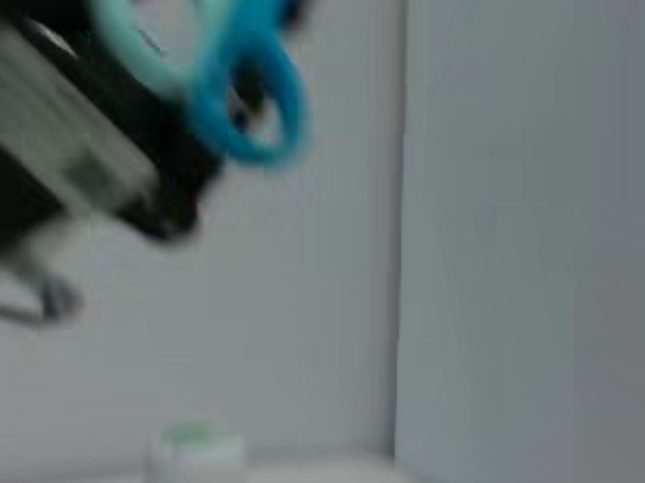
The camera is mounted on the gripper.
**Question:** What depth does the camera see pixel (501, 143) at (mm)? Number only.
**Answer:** 805

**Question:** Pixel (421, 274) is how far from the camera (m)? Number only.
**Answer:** 0.903

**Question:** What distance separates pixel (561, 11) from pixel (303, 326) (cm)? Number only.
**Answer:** 30.3

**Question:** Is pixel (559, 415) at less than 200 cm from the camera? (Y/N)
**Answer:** Y

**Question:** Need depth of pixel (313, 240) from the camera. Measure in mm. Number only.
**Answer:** 914

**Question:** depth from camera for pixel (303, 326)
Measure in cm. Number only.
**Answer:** 92.3

